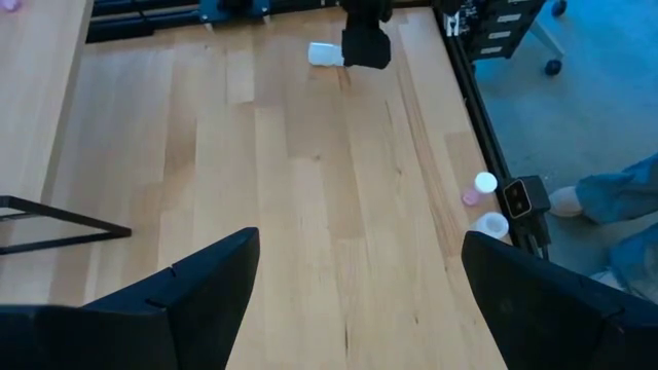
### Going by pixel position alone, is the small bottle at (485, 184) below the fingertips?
no

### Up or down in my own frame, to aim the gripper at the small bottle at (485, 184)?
down

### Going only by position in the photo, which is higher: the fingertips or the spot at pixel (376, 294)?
the fingertips

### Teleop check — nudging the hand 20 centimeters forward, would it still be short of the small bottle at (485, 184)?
yes

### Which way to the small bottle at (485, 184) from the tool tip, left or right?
right

